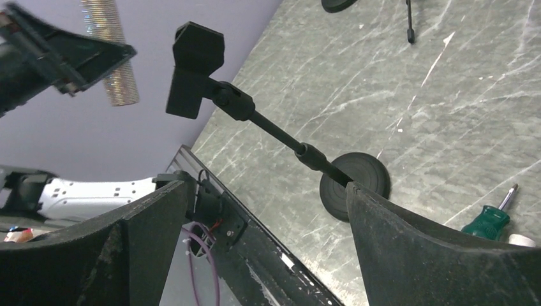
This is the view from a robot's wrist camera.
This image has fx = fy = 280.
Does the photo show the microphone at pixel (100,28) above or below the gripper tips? above
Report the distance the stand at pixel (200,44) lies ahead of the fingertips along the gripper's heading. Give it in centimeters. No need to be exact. 10 centimeters
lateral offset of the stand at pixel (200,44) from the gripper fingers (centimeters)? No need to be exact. 5 centimeters left
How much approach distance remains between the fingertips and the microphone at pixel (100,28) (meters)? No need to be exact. 0.25 meters
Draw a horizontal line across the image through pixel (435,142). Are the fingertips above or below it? below
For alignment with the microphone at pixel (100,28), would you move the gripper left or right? left
